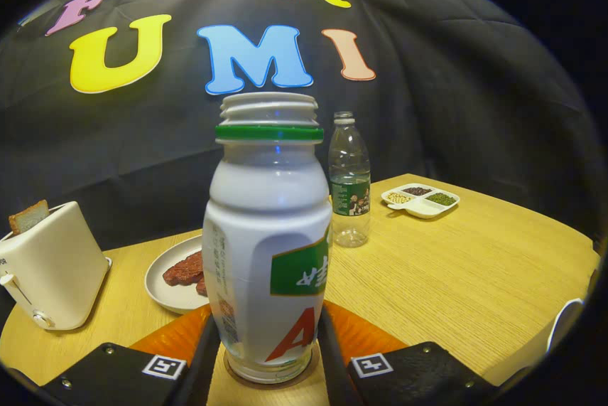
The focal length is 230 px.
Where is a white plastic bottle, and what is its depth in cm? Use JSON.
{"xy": [268, 207], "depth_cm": 7.4}
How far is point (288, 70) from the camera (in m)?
0.576
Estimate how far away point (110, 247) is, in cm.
48.7
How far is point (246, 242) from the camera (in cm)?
7.6
